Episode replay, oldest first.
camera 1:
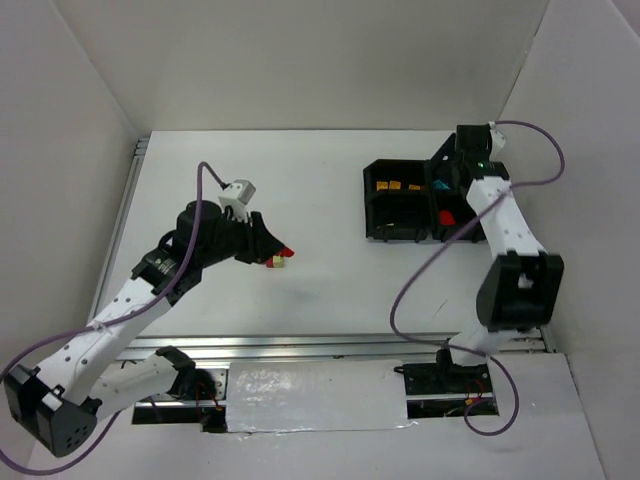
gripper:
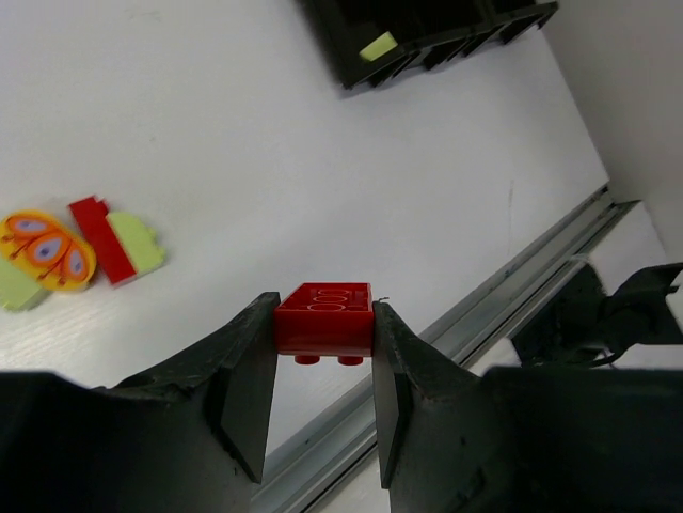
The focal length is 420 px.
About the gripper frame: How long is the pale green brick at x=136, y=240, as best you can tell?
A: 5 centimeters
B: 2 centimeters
A
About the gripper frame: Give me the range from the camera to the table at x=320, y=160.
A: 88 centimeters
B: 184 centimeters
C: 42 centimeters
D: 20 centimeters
C
